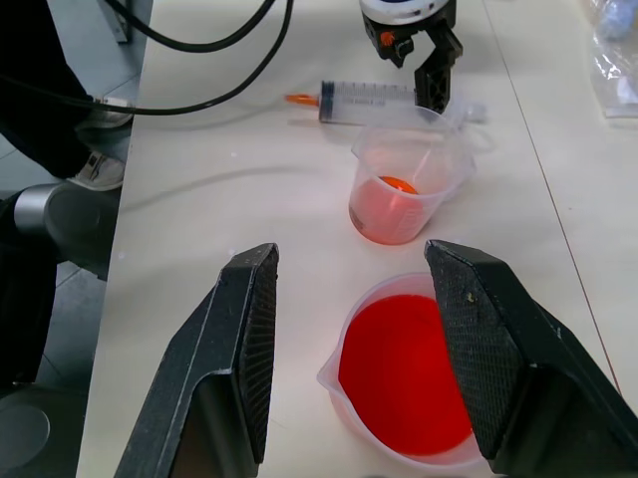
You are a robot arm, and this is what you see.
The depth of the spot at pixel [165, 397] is 5.7 cm.
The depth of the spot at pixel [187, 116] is 36.6 cm.
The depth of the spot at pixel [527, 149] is 37.7 cm.
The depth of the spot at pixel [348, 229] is 33.2 cm.
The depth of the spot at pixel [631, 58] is 42.8 cm.
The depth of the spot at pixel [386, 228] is 30.6 cm.
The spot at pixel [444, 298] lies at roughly 9.2 cm from the camera.
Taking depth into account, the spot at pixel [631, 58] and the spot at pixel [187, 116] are 48.0 cm apart.
